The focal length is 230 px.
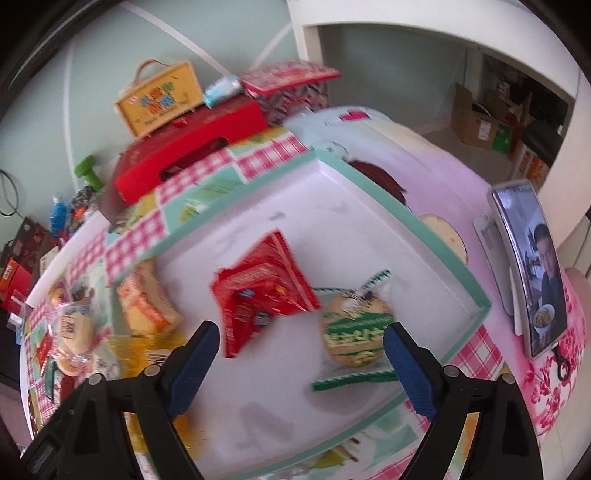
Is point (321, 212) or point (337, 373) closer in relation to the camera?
point (337, 373)

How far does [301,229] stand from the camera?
21.5 centimetres

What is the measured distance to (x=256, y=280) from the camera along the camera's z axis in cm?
13.9

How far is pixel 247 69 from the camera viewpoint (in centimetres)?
47.8

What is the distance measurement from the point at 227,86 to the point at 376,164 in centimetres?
39.9

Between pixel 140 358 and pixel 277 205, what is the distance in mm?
202

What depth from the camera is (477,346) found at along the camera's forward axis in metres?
0.129

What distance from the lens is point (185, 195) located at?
0.906 feet

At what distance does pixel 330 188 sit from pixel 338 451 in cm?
24.4

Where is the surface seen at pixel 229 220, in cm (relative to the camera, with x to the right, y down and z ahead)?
(-7.7, -4.3, 24.1)

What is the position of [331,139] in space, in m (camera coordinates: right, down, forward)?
(0.047, -0.175, 0.292)

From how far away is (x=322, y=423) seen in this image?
12.9 centimetres

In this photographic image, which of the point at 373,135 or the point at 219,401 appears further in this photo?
the point at 373,135

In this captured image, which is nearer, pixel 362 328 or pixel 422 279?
pixel 362 328

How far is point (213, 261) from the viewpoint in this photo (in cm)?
21.9

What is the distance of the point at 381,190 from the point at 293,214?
0.300 ft

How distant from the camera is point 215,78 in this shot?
0.457 meters

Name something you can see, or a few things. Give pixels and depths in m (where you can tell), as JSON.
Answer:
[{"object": "red packet", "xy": [262, 295], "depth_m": 0.138}, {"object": "stand", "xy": [497, 266]}, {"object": "green-labelled round biscuit", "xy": [354, 328], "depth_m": 0.139}]
